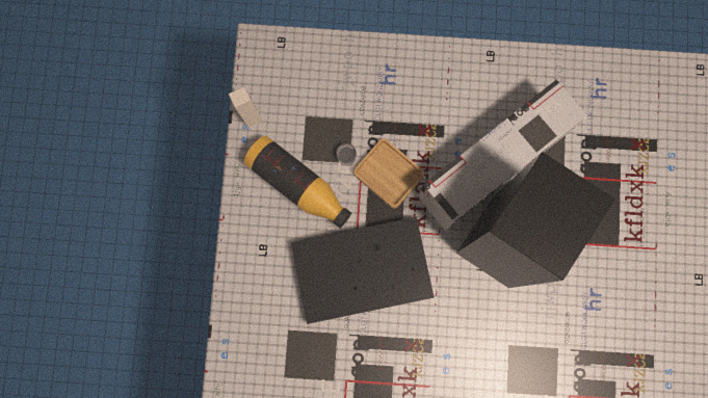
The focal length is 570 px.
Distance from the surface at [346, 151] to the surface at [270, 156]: 12 cm
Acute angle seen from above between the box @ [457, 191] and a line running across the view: 38 degrees
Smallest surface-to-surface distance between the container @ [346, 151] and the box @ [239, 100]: 13 cm
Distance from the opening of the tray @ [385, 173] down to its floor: 1 cm
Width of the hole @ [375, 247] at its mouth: 1 cm
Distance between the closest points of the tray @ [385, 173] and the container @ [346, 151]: 1 cm
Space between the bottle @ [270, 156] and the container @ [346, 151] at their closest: 4 cm
